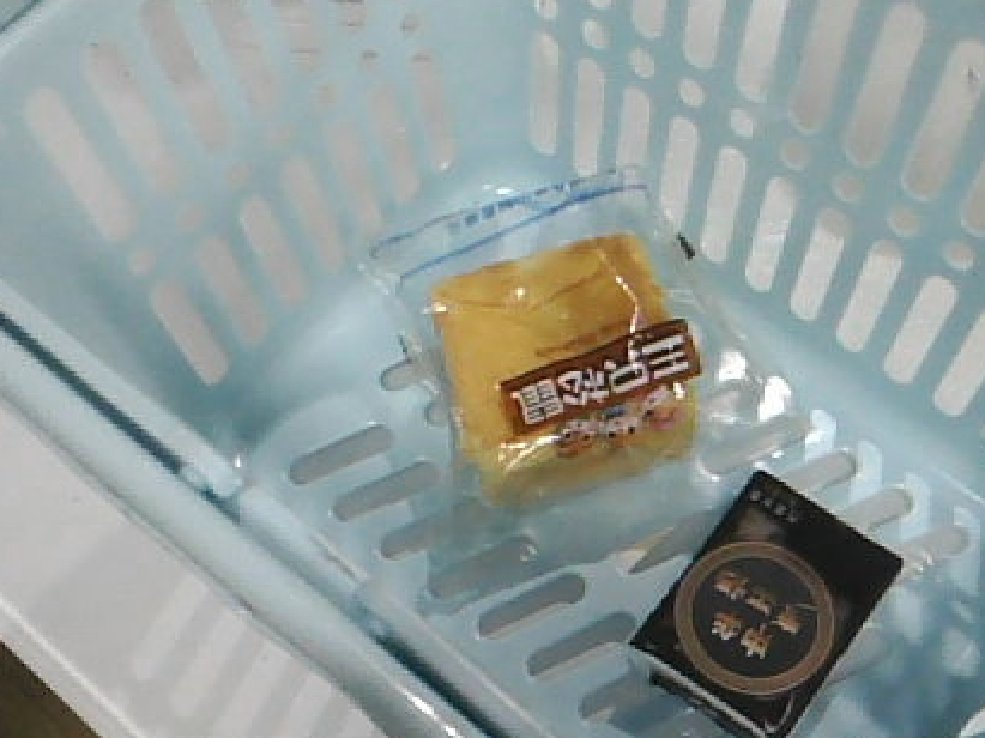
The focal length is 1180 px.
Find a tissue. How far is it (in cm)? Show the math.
Pixel: (768, 619)
Edges: (697, 707), (828, 512)
Size in the image = √((828 − 697)² + (707 − 512)²) = 235 px
Physical size ≈ 7.4 cm
Depth = focal length × physical size / size in the image = 1180 × 7.4 / 235 = 37.2 cm
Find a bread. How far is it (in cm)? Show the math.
Pixel: (559, 372)
Edges: (451, 397), (689, 335)
Size in the image = √((689 − 451)² + (397 − 335)²) = 246 px
Physical size ≈ 7.7 cm
Depth = focal length × physical size / size in the image = 1180 × 7.7 / 246 = 36.9 cm
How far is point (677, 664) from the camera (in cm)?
35.5
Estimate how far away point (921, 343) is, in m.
0.375
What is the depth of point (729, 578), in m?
0.364
